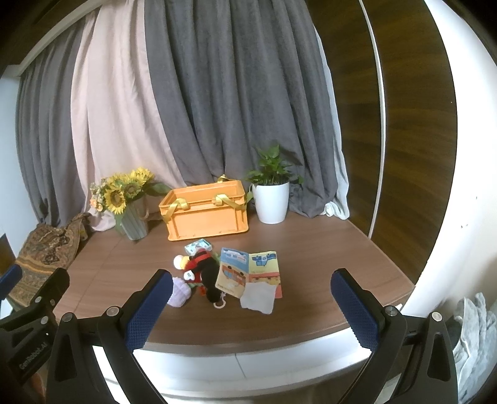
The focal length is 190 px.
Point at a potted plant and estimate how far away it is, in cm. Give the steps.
Position in the image: (270, 181)
Edge pixels: (266, 150), (285, 216)
Span in pixels = √((285 − 266)² + (216 − 150)²) = 69 px
Actual span ≈ 24.6 cm
Depth = focal length × actual span ÷ span in pixels = 190 × 24.6 ÷ 69 = 67.7 cm
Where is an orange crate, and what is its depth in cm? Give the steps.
Position in the image: (197, 211)
Edge pixels: (162, 216), (245, 205)
Span in pixels = √((245 − 162)² + (216 − 205)²) = 84 px
Actual span ≈ 27.3 cm
Depth = focal length × actual span ÷ span in pixels = 190 × 27.3 ÷ 84 = 61.8 cm
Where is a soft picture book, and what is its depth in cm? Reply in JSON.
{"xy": [239, 267], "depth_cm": 46.5}
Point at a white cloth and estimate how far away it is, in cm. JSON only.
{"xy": [257, 296], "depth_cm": 39.6}
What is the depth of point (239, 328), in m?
0.33
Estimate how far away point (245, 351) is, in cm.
31.4
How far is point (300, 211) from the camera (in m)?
0.75
